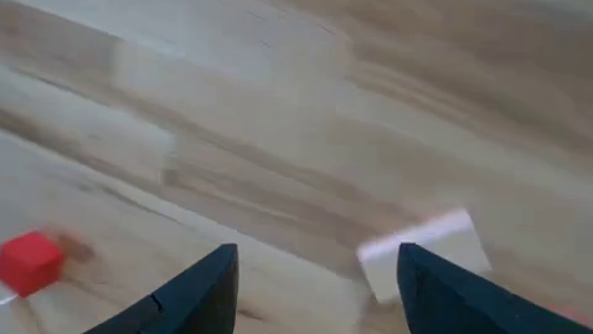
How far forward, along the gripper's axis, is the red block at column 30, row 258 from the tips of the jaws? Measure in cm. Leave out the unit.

14.5

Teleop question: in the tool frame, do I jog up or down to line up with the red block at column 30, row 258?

down

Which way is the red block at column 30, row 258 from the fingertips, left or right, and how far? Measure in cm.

left 18.5

